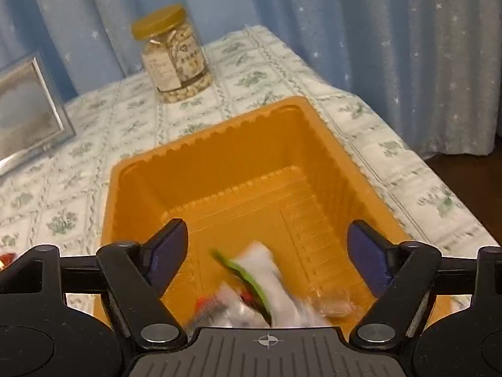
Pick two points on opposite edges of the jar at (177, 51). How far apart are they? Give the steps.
Real size: about 9.4 cm
Endpoints: (144, 64), (199, 44)
Apparent size = sqrt((199 - 144)^2 + (64 - 44)^2) = 59 px
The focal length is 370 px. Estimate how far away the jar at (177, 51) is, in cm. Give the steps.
Distance from the camera = focal length * real size / apparent size = 370 * 9.4 / 59 = 58.9 cm
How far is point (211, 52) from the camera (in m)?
0.723
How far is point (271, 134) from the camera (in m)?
0.374
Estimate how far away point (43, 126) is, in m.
0.560
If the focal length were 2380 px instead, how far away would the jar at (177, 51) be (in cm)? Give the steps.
Distance from the camera = focal length * real size / apparent size = 2380 * 9.4 / 59 = 379.2 cm
